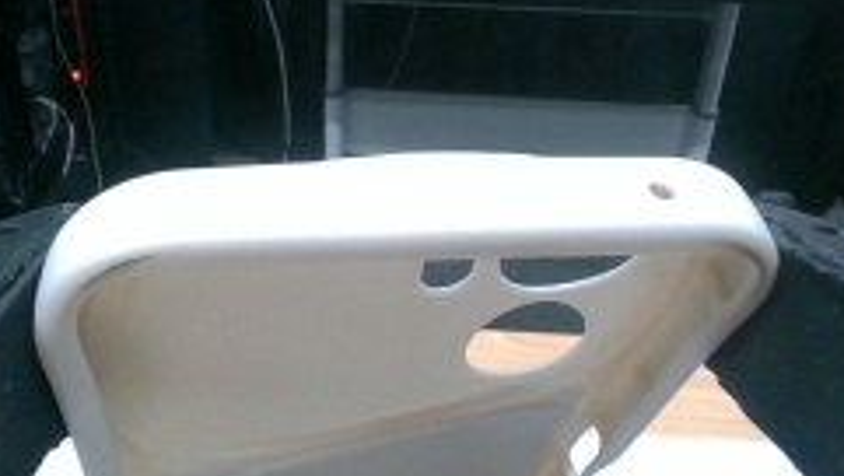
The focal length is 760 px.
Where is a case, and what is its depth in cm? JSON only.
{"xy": [341, 470], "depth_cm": 10.3}
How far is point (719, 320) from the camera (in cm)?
9.0
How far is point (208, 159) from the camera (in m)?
1.75
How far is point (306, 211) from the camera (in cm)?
7.3
